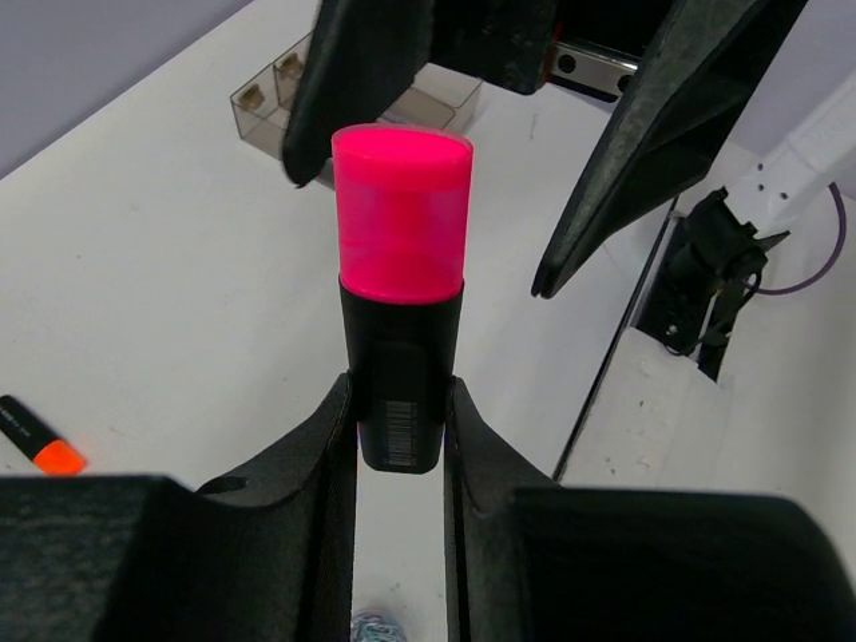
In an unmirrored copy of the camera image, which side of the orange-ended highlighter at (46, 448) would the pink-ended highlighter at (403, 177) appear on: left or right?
right
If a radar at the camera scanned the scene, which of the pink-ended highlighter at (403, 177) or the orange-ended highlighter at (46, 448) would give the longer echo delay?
the orange-ended highlighter
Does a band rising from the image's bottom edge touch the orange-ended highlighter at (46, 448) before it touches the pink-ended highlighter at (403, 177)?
yes
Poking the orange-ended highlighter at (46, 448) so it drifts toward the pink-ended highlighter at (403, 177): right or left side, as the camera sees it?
left
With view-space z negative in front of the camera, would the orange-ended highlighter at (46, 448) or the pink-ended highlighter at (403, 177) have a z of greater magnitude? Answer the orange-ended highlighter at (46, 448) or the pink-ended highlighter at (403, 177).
the orange-ended highlighter
